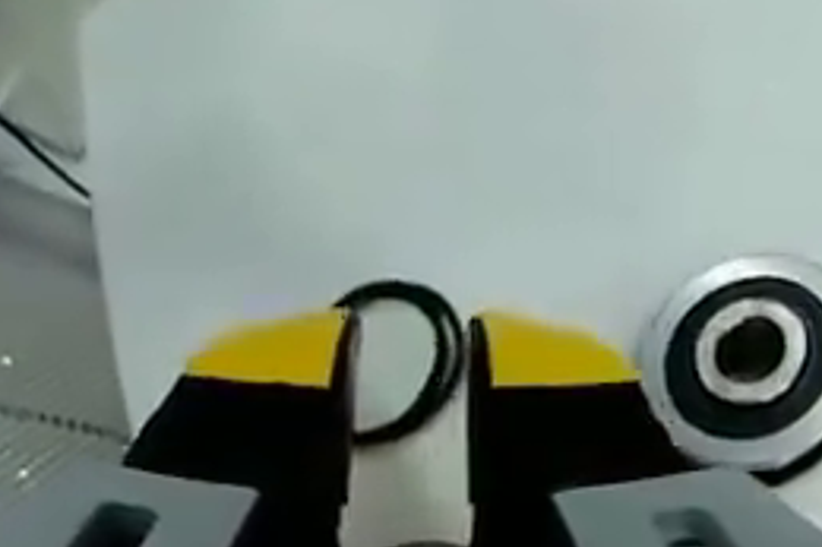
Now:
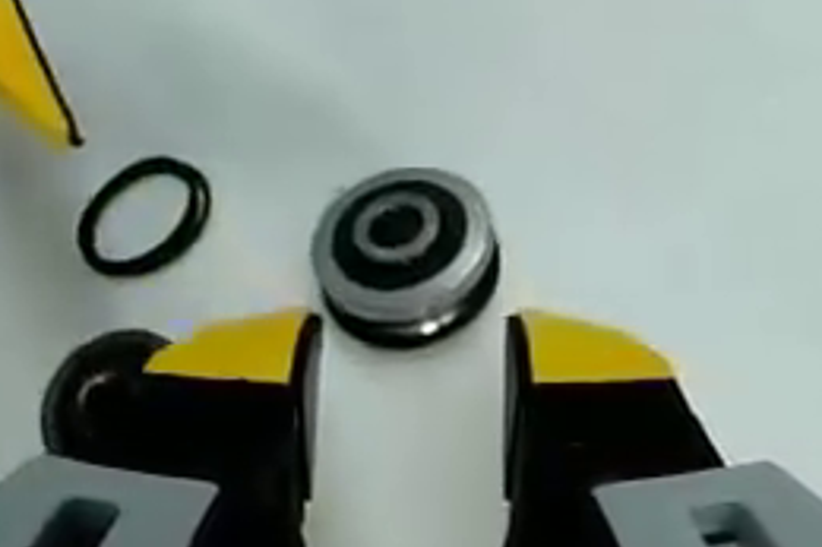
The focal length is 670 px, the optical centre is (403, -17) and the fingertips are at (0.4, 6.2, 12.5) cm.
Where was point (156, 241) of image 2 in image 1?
[413, 395]
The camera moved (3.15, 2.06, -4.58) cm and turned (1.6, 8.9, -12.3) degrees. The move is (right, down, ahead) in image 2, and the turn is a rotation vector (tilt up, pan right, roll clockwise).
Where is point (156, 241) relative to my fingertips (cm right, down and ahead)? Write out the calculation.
Match in image 1: (413, 395)
Lens distortion: too large to triangulate
Depth ≈ 17.9 cm
Right of the camera ≈ -7.3 cm
Down from the camera ≈ 7.7 cm
Offset = (right, down, depth) − fingertips = (-7.3, 7.7, 17.9) − (0.4, 6.2, 12.5) = (-7.7, 1.5, 5.4) cm
Between the fingers? no
